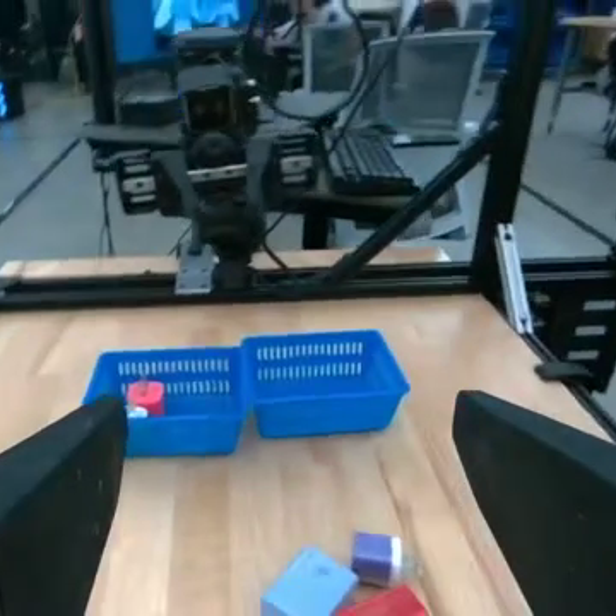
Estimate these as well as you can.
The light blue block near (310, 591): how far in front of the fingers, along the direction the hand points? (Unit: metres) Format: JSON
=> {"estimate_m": 0.190}
